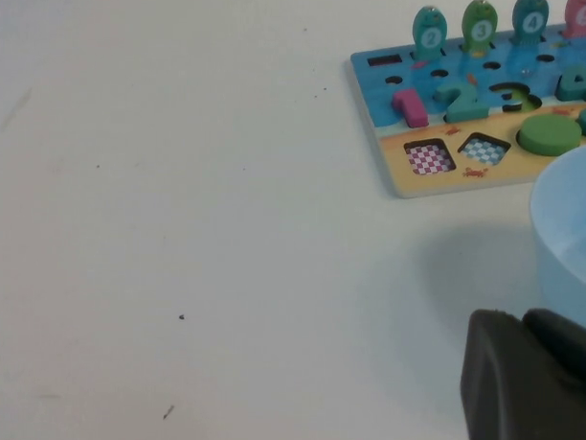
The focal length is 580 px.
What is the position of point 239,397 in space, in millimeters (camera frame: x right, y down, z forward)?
(-23, 77, 252)

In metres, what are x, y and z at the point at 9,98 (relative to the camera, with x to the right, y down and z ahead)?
(-0.242, -0.104, 0.503)

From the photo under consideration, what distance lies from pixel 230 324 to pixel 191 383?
3.5 cm

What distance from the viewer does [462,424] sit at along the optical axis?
23.0 cm

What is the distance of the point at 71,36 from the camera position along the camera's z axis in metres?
0.595

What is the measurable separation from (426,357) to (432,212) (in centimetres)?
9.9

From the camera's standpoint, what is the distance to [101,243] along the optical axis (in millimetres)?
342

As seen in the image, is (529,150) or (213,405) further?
(529,150)

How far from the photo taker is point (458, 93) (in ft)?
1.320

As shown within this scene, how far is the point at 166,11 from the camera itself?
2.032ft

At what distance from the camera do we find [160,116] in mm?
448

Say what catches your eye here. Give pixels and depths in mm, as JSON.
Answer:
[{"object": "light blue bowl", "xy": [572, 233], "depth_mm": 291}, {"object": "board", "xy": [409, 180], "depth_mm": 343}]

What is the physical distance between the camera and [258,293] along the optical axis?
0.296 metres

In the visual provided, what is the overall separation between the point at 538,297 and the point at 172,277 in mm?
183

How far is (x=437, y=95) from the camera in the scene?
0.407 m

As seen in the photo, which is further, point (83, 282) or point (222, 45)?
point (222, 45)

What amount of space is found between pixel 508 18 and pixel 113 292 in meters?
0.406

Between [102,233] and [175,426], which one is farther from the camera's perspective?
[102,233]
